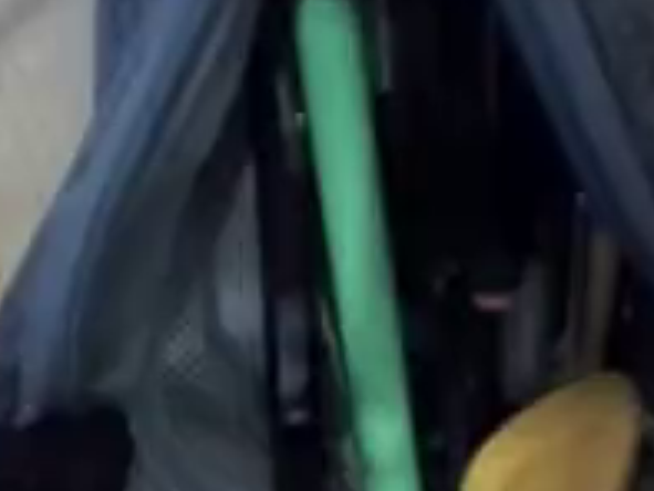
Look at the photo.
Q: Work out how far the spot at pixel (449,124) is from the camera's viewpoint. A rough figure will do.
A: 8 in
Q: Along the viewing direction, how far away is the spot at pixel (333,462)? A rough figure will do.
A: 9 in
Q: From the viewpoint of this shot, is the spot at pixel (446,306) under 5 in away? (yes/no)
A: no
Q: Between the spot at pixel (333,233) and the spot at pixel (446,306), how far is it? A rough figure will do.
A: 1 in
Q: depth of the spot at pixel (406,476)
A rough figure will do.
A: 9 in
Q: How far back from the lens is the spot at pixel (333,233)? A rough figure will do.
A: 8 in
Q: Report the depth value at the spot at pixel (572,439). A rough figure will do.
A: 9 in
